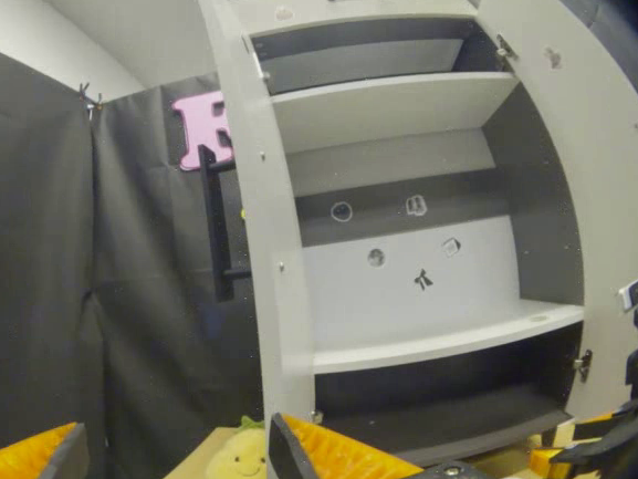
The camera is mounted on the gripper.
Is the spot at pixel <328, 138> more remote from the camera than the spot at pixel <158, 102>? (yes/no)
no
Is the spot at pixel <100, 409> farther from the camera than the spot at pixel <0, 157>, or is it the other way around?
the spot at pixel <100, 409>
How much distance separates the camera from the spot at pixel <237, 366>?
76.7 cm
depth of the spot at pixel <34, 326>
69.0 cm
